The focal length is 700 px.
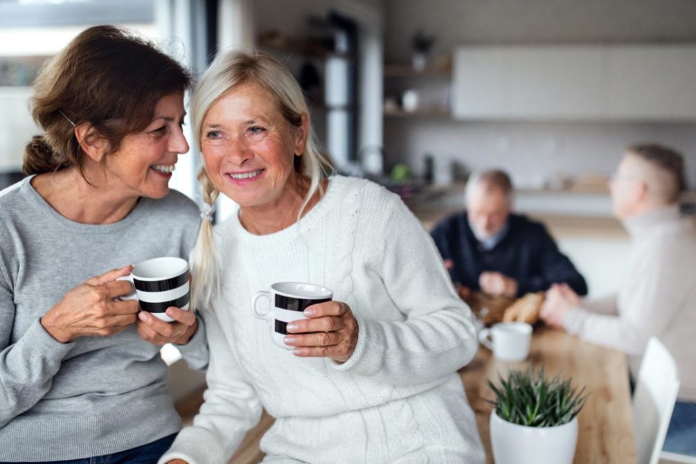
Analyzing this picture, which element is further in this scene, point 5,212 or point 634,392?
point 634,392

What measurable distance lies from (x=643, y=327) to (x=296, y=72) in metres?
3.36

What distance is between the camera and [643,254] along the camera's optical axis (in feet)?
7.67

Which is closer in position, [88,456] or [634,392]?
[88,456]

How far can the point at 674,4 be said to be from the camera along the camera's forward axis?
5971 millimetres

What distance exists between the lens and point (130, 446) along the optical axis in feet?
4.75

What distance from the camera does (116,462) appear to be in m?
1.44

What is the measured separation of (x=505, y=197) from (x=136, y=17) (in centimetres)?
190

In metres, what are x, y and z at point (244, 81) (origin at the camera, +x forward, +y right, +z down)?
(1.31, -0.19, -0.28)

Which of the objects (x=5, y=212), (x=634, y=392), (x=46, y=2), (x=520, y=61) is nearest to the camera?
(x=5, y=212)

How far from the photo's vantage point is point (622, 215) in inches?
103

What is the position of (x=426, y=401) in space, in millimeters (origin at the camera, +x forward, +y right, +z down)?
(1346, 151, 328)

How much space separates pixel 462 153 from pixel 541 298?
14.0 feet

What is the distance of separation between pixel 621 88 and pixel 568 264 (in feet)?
11.1

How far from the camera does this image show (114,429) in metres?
1.43

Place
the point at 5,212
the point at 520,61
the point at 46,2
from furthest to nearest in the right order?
1. the point at 520,61
2. the point at 46,2
3. the point at 5,212

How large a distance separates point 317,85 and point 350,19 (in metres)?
1.16

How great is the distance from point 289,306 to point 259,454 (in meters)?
0.67

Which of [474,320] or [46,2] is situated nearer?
[474,320]

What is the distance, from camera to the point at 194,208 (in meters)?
1.60

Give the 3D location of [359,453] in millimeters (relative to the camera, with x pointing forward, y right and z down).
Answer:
(1318, 22, 421)

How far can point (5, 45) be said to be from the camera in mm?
2590

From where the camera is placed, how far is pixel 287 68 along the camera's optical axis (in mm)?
1417
